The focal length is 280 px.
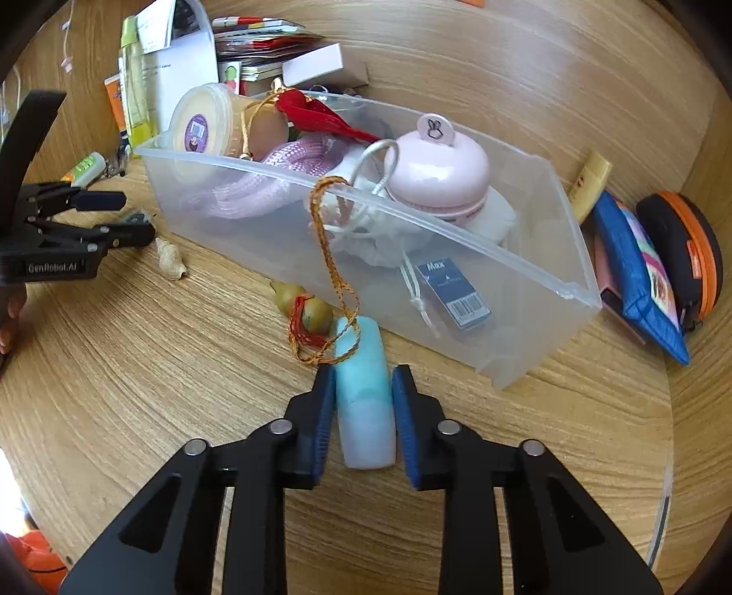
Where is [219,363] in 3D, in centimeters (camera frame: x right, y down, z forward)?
(-7.0, 2.9, 12.5)

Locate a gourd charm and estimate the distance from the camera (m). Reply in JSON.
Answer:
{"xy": [306, 306], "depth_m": 0.131}

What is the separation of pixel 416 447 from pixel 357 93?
0.359 meters

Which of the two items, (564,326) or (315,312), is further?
(315,312)

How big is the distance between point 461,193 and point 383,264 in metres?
0.060

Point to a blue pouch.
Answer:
(636, 270)

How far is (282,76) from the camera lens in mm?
230

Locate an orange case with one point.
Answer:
(686, 256)

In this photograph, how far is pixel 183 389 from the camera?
11.3 cm

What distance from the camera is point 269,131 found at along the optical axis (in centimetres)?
14.6

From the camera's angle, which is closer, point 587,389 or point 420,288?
point 420,288

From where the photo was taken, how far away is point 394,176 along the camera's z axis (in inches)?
5.27

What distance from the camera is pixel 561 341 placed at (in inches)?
3.64

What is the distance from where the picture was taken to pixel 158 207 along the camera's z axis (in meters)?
0.194

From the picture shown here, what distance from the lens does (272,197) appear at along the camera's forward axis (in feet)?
0.349

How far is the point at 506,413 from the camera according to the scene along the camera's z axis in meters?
0.127

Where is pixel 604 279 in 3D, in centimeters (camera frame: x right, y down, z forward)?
(22.6, -2.3, 19.0)

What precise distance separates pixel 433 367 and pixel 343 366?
0.050m

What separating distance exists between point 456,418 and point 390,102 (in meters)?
0.334

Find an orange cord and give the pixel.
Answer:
(330, 263)

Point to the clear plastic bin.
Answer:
(458, 229)

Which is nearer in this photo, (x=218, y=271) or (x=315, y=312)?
(x=315, y=312)

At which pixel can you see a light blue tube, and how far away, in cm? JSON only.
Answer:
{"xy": [366, 412], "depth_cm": 10.5}
